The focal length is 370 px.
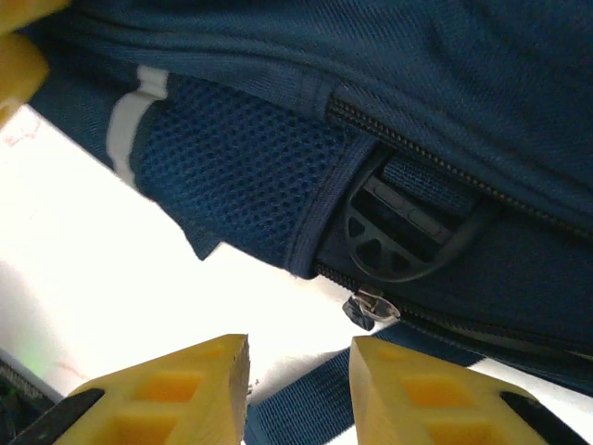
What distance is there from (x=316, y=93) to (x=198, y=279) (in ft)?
0.40

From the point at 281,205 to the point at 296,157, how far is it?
0.63 inches

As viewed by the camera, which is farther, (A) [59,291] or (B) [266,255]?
(A) [59,291]

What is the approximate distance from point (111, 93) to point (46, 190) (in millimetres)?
142

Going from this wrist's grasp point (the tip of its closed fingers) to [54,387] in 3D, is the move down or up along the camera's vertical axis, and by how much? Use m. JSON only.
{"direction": "down", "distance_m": 0.073}

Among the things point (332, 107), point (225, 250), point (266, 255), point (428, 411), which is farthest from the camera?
point (225, 250)

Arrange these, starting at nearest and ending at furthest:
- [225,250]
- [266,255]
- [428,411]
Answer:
[428,411], [266,255], [225,250]

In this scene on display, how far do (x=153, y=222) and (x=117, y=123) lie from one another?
0.243 feet

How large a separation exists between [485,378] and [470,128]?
0.06 m

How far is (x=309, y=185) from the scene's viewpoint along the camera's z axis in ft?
0.37

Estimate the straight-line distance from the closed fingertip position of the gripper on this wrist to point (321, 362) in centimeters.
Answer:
6.8

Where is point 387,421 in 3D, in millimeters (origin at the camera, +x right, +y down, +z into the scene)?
(16, 33, 61)

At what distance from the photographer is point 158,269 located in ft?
0.64

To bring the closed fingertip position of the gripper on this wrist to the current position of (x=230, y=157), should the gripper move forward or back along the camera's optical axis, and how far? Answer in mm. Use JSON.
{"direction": "forward", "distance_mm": 29}

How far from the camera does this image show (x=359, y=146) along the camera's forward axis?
0.345 feet

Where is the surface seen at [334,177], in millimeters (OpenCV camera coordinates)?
(12, -14, 109)

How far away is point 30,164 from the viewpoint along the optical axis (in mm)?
245

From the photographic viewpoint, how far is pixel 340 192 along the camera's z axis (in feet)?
0.36

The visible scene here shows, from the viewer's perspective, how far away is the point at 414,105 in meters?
0.09

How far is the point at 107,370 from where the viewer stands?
0.21 m

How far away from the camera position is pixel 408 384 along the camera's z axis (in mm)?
69

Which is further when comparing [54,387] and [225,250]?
[54,387]

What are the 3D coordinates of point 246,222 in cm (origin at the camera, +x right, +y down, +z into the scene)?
(-1.6, 0.0, 12.0)

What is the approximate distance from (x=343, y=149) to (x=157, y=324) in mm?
146

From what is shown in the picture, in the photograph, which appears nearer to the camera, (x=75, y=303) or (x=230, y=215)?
(x=230, y=215)

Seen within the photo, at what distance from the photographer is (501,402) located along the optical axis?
6.1 cm

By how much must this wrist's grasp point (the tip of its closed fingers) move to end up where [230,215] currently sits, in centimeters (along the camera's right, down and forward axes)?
(-2.3, -3.6, 2.8)
